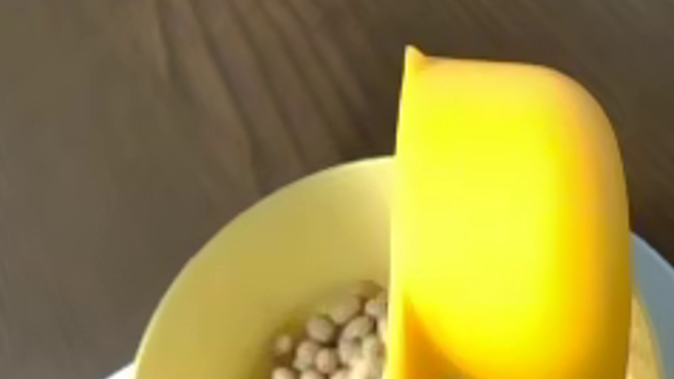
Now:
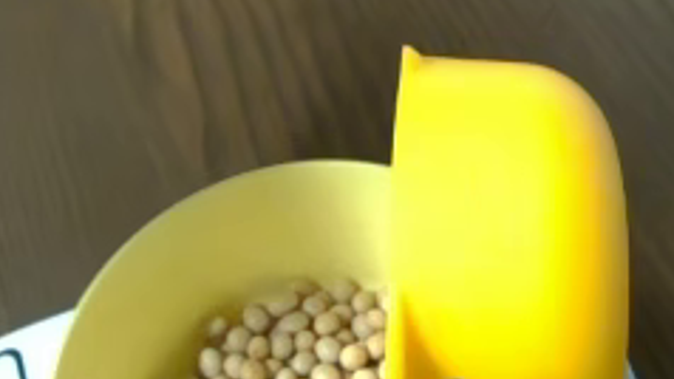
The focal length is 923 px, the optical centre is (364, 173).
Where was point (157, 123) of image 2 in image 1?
[205, 154]
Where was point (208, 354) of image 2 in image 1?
[279, 373]
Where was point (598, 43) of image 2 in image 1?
out of view
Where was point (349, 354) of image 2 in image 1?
hidden
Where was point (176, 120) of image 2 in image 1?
[223, 148]
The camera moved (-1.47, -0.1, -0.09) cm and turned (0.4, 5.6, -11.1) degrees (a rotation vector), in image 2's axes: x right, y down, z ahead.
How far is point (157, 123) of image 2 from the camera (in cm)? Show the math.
Same point in image 1: (205, 154)
Lens distortion: small
Without the rotation = (205, 154) rotated by (-0.4, -5.6, 11.1) degrees = (117, 120)
Shift in x = 117 - 157 = -40 px
Pixels from centre = 117 - 364 = -247 px
Depth = (focal length * move right - pixels from centre * move ahead) / shift = (923 * (-1.47) - (-247) * (-0.09)) / (-40) = (-1356.81 - 22.23) / (-40) = -1379.04 / (-40) = 34.5 cm
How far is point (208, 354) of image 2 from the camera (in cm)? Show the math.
Same point in image 1: (279, 373)
Lens distortion: small
Without the rotation = (279, 373) rotated by (-0.4, -5.6, 11.1) degrees = (149, 354)
Shift in x = 149 - 208 = -59 px
Pixels from centre = 149 - 364 = -215 px
Depth = (focal length * move right - pixels from centre * move ahead) / shift = (923 * (-1.47) - (-215) * (-0.09)) / (-59) = (-1356.81 - 19.35) / (-59) = -1376.16 / (-59) = 23.3 cm
